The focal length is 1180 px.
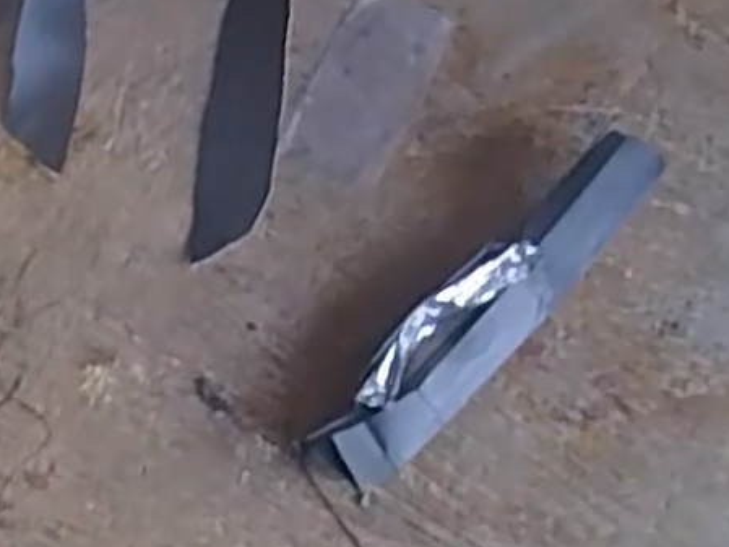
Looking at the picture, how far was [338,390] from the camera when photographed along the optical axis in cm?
46.8

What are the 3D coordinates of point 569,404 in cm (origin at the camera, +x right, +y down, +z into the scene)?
(8.1, 5.1, 47.1)

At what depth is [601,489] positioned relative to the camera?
0.46 meters

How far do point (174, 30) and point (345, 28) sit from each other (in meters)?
0.08

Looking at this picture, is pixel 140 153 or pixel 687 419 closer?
pixel 687 419

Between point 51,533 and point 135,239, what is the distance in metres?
0.12

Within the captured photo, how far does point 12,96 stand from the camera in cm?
52.1

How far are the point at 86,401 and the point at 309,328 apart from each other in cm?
9.2

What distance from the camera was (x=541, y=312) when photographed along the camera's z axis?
0.48 m

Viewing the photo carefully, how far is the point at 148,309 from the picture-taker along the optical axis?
1.597ft

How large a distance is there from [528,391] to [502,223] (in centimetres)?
7.4

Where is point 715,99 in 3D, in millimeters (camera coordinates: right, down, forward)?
(161, -80, 537)

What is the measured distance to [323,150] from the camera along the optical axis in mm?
524

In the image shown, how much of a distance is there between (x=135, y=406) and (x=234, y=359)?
0.04 metres

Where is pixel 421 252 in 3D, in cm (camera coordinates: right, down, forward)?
(2.4, -0.9, 49.8)

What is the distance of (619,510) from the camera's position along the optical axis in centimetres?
45.3

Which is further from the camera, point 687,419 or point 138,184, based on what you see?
point 138,184

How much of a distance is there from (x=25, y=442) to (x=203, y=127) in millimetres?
157

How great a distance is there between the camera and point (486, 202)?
510mm

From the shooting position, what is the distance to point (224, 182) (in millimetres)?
516
